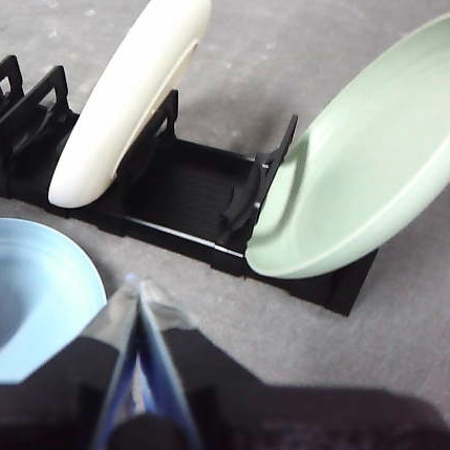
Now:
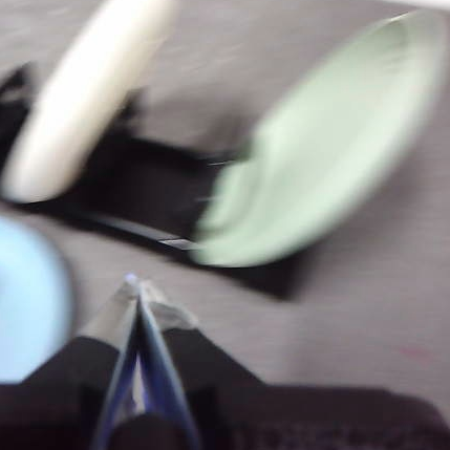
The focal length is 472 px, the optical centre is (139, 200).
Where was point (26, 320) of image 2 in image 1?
[67, 329]
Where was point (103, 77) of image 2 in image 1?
[148, 79]
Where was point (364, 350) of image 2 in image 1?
[424, 366]
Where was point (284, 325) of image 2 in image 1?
[337, 338]
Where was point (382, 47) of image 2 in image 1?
[444, 43]
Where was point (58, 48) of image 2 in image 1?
[91, 49]
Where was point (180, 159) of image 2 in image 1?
[221, 162]
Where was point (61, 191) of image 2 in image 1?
[100, 196]
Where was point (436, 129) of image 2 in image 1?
out of view
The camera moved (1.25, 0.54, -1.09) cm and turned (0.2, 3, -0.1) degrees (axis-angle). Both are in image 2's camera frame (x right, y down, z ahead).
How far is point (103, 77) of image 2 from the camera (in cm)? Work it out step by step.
Match in image 1: (148, 79)
Lens distortion: small
With the camera's turn undone = (148, 79) rotated by (-0.2, -3, 0.1) degrees = (123, 81)
Shift in x = 123 − 103 = 20 px
Pixels from centre = 123 − 139 = -16 px
Depth = (focal length × move right − pixels from centre × move ahead) ÷ shift = (472 × 1.25 − (-16) × (-1.09)) ÷ 20 = (590 − 17.44) ÷ 20 = 572.56 ÷ 20 = 28.6 cm
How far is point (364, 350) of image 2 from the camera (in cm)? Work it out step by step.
Match in image 1: (424, 366)
Lens distortion: small
With the camera's turn undone = (424, 366) rotated by (-0.2, -3, 0.1) degrees = (391, 363)
Shift in x = 391 − 364 = 27 px
Pixels from centre = 391 − 139 = 252 px
Depth = (focal length × move right − pixels from centre × move ahead) ÷ shift = (472 × 1.25 − 252 × (-1.09)) ÷ 27 = (590 − (-274.68)) ÷ 27 = 864.68 ÷ 27 = 32.0 cm
